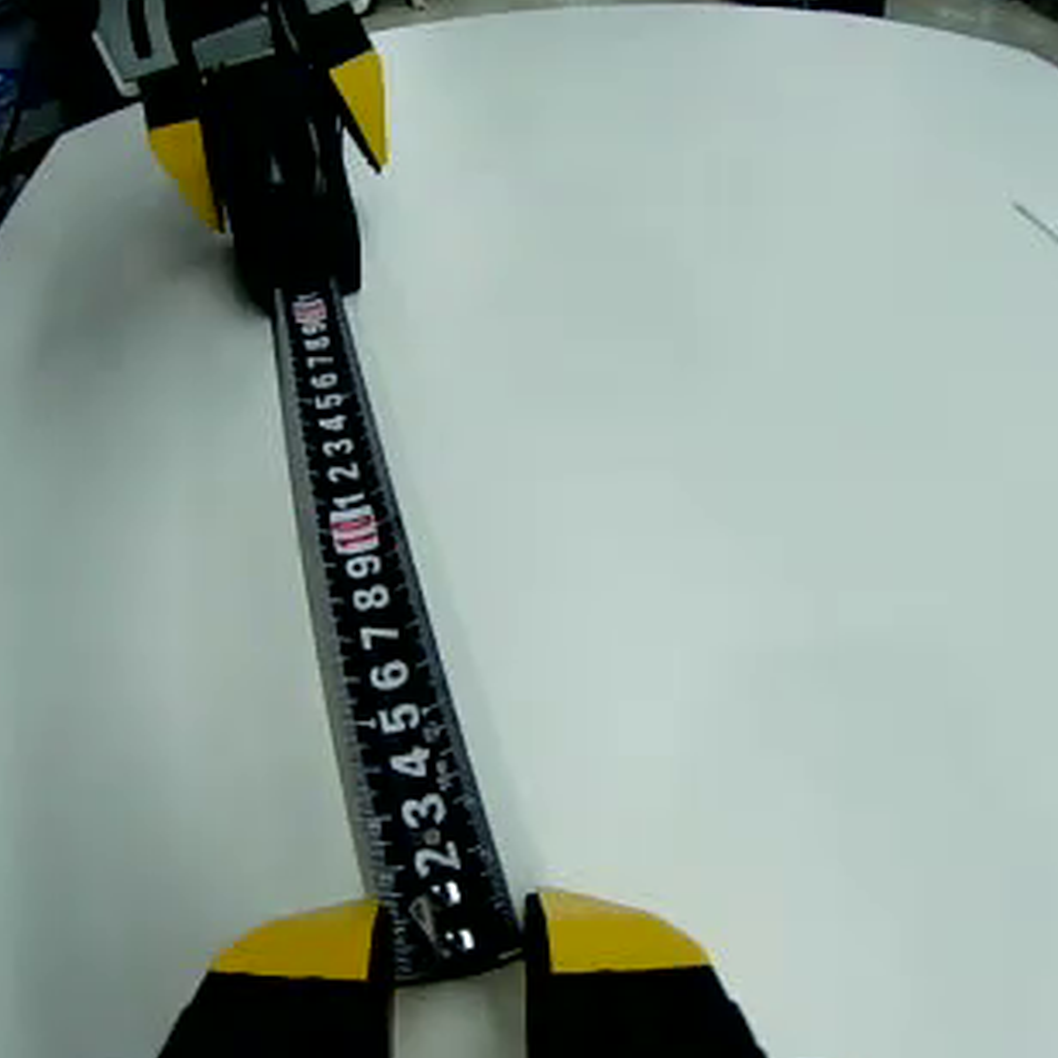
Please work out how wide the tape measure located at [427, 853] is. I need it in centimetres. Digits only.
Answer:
2.4
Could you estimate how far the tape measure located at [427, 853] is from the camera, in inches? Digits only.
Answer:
5.0
